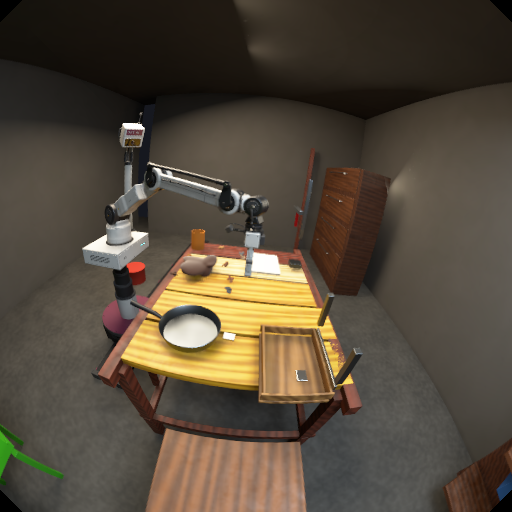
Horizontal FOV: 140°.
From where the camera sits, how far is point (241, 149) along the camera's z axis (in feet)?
10.497

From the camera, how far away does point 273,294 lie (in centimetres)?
107.5

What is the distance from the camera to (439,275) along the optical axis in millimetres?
1425

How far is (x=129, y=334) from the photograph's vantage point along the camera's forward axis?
0.662 metres

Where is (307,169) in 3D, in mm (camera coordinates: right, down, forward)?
(886, -1489, 3311)

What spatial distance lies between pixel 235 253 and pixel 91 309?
62.85 inches

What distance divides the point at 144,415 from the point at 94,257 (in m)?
0.902

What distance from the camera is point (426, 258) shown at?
1634mm

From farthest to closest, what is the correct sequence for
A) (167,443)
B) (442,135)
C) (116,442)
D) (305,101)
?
(305,101) → (442,135) → (116,442) → (167,443)

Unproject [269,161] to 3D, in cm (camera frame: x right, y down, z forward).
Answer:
(22.8, -159.6, 327.6)

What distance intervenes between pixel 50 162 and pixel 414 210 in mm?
4407

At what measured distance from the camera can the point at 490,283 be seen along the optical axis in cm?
82.8

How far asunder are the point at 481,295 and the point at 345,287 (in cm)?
167.2

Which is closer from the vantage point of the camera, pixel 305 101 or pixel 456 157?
pixel 456 157

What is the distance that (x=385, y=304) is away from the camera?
2255mm

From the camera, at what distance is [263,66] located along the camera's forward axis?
175.6cm

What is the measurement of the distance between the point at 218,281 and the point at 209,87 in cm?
320.3

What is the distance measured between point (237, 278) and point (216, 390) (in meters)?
0.787

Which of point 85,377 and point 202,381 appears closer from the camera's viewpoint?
point 202,381

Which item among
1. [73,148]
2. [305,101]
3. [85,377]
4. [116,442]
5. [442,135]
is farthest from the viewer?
[305,101]

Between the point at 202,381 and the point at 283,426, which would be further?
the point at 283,426

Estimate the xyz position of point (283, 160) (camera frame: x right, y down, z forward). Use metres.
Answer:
(0.465, -1.616, 3.263)

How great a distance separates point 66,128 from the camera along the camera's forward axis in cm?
154.9
